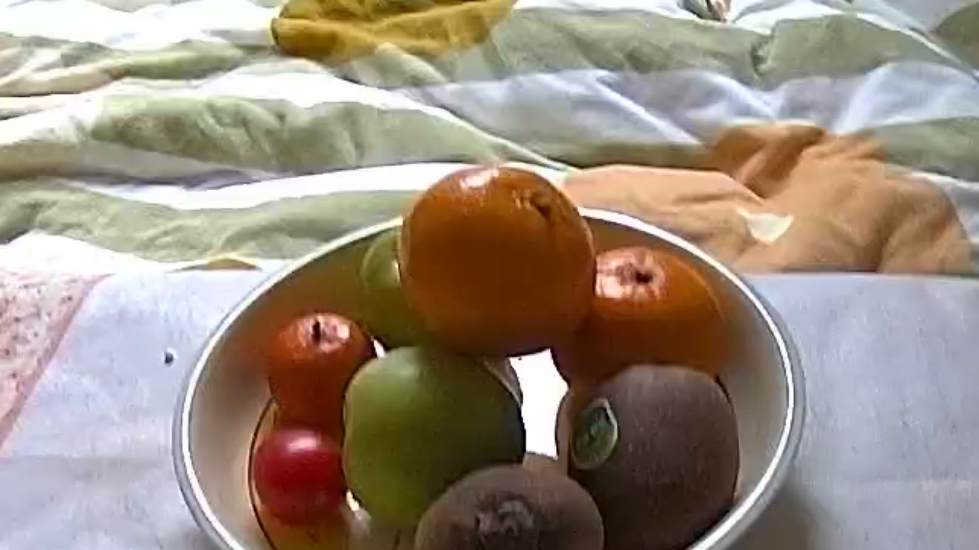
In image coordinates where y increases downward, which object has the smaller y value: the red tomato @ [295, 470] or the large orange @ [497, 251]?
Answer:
the large orange
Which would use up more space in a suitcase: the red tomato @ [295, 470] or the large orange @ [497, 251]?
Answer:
the large orange
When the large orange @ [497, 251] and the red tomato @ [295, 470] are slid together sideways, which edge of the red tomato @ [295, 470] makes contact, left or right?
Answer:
right
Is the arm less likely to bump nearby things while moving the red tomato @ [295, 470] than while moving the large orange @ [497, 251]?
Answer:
yes
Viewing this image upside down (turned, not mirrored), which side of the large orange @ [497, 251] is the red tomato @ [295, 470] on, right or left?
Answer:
right
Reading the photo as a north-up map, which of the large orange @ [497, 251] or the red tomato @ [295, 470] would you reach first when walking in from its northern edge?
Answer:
the large orange
